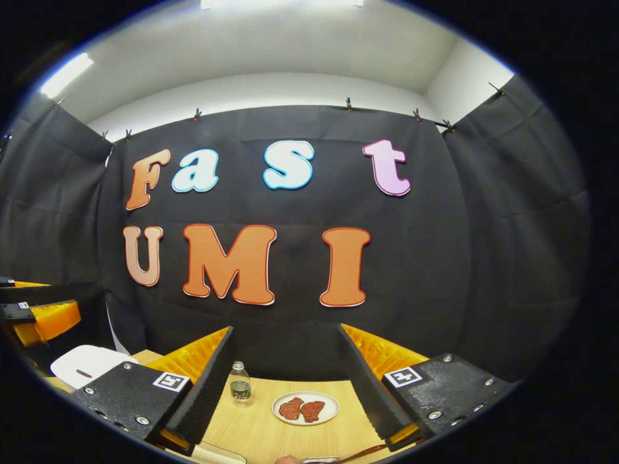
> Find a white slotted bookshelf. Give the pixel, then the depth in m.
I can't see the white slotted bookshelf here.
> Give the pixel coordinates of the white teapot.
No white teapot in view, so I can't say.
